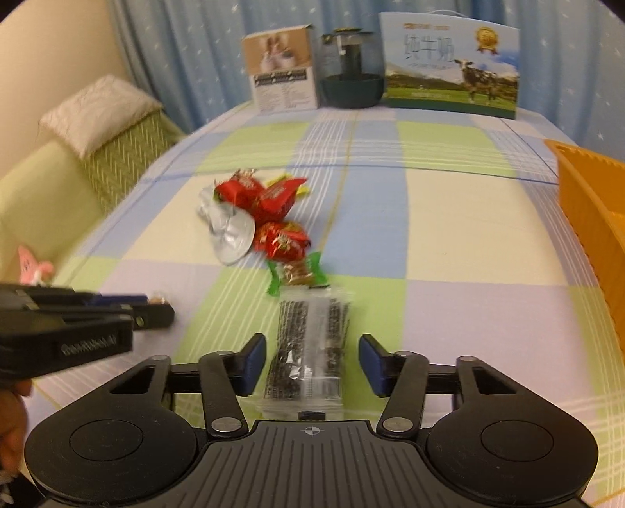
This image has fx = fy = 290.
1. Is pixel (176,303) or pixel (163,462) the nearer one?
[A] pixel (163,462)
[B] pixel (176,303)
A
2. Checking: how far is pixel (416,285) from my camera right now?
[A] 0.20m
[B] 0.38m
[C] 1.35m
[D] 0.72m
A
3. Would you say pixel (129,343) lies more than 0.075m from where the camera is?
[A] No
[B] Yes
B
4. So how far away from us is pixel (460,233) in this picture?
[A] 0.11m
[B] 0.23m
B
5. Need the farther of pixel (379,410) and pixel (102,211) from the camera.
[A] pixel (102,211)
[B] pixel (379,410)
A
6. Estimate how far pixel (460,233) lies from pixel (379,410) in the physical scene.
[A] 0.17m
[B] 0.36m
A
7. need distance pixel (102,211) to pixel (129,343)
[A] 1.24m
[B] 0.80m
A
